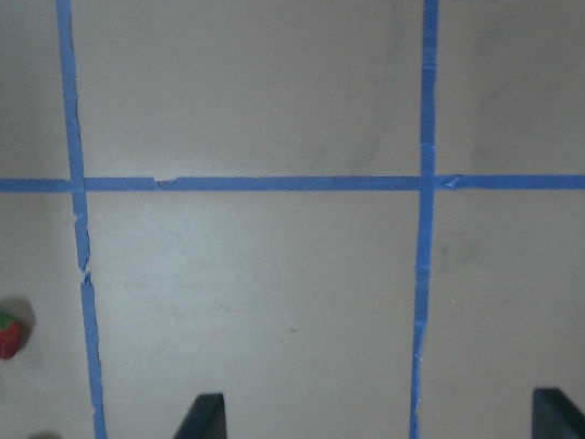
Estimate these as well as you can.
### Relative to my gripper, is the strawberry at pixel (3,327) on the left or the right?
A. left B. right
A

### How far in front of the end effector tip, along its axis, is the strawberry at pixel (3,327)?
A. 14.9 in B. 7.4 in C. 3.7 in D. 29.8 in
B

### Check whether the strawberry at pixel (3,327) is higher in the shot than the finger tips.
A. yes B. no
A

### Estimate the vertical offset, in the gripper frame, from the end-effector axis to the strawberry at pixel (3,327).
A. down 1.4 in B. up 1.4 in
A

